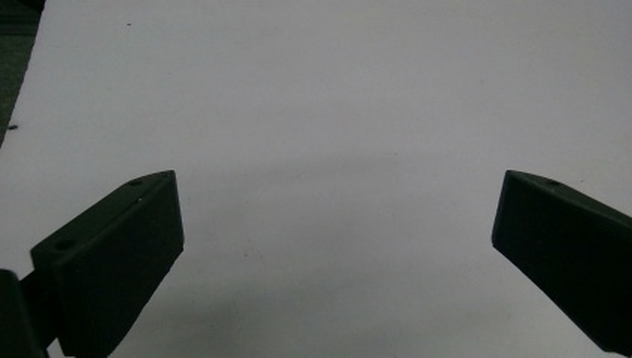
If I'm looking through this camera, how far away is the point at (130, 264) in inches? Return JSON.
Answer:
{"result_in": 2.7}
Estimate how far from the lens the point at (201, 211) is. (in inches) Return JSON.
Answer:
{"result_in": 5.4}
the point at (389, 252) vs the point at (583, 228), which is further away
Return JSON.
Answer:
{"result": "point at (389, 252)"}
In three-dimensional space, how far apart are the point at (415, 273) and the point at (130, 264) in inches? Return JSON.
Answer:
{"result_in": 4.3}
What's the camera depth reading for the point at (362, 179) in inches? Return JSON.
Answer:
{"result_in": 6.1}
Estimate how far from the lens the point at (246, 319) is. (in inches) Return JSON.
Answer:
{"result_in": 4.7}
what is distance of the point at (415, 273) to the camera
(in inches) Return JSON.
Answer:
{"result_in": 5.4}
